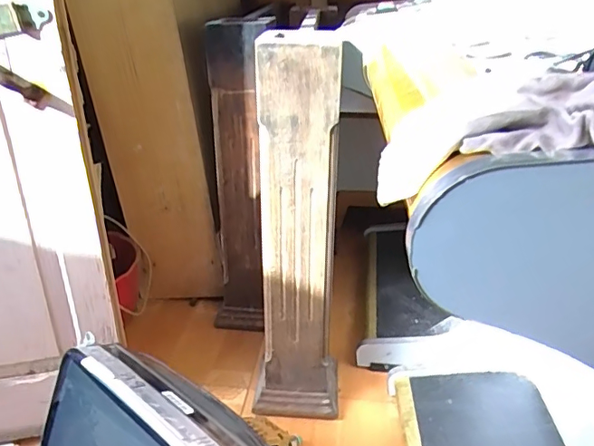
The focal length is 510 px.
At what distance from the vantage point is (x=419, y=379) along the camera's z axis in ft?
3.564

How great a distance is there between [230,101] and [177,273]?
0.543 m

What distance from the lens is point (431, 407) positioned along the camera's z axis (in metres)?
1.010

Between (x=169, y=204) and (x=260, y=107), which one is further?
(x=169, y=204)

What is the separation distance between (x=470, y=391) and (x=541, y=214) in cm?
85.6

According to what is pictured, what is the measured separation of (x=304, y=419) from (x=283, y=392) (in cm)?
7.1

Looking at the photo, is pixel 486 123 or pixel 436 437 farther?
pixel 436 437

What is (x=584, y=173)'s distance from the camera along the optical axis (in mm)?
265

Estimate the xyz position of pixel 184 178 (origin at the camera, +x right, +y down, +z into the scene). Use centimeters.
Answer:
(-27.8, -11.1, 126.7)

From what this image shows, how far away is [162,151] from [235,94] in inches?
9.63

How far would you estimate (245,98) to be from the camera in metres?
1.095

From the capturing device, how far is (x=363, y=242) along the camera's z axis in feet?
5.795

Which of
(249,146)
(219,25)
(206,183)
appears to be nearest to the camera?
(219,25)

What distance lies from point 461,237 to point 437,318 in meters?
0.973

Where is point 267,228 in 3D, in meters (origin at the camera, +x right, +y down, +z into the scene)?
(-0.053, 0.011, 0.922)

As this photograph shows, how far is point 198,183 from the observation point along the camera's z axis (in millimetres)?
1280

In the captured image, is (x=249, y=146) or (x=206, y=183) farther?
(x=206, y=183)

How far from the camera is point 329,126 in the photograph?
821 millimetres

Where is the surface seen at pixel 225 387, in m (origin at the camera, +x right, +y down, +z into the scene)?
(-0.159, 0.367, 1.146)

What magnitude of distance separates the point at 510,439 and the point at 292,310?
450 mm

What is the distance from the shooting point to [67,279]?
86.9 cm

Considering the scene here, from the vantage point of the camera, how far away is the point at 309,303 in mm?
974

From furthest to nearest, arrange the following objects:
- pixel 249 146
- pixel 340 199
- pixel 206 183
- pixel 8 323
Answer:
pixel 340 199 → pixel 206 183 → pixel 249 146 → pixel 8 323
